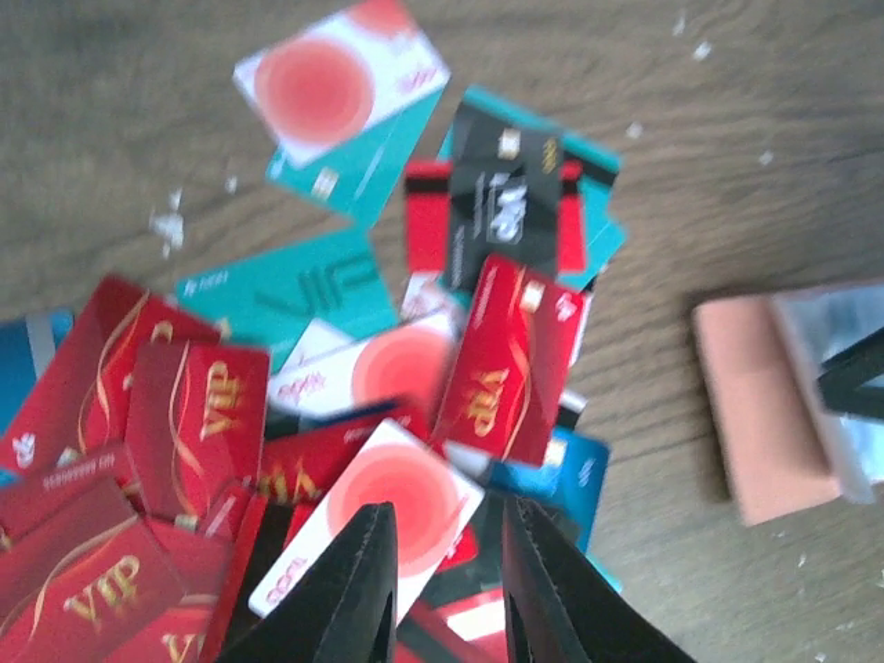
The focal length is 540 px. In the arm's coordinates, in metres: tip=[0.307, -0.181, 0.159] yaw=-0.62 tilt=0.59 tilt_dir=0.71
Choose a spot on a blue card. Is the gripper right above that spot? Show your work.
Blue card: pixel (265, 297)
Where the gripper would land: (400, 464)
Offset right in the picture ~ -0.058 m
Offset up in the picture ~ 0.071 m
Picture right, in the arm's axes = (cos(yaw), sin(yaw)) = (cos(-0.62), sin(-0.62)) = (0.814, -0.581)
Picture up, in the arm's axes = (-sin(yaw), cos(yaw)) = (0.581, 0.814)
Move = offset right * picture right + offset up * picture up = -0.058 * (0.814, -0.581) + 0.071 * (0.581, 0.814) = (-0.006, 0.091) m
New position = tip + move = (0.307, -0.181) + (-0.006, 0.091) = (0.301, -0.090) m
Distance to move = sqrt((-0.006)**2 + 0.091**2) = 0.091 m
Lined up (within 0.02 m)? 0.091 >= 0.02, so no
